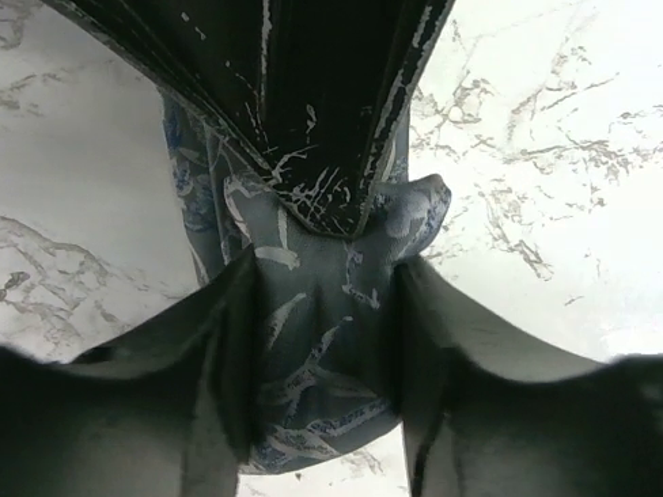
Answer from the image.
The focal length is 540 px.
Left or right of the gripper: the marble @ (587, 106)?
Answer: Right
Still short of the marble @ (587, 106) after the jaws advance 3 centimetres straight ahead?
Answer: Yep
